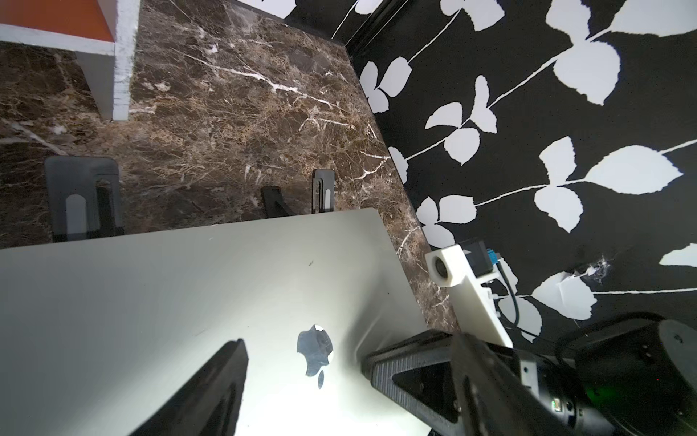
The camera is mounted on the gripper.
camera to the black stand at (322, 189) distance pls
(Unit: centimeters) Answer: 26.4
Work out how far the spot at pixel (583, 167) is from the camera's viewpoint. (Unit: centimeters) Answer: 45.4
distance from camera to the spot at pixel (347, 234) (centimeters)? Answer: 26.0
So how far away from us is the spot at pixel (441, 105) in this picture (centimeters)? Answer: 58.8
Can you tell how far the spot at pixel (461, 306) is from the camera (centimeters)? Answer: 20.6
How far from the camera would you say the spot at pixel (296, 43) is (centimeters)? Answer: 49.8
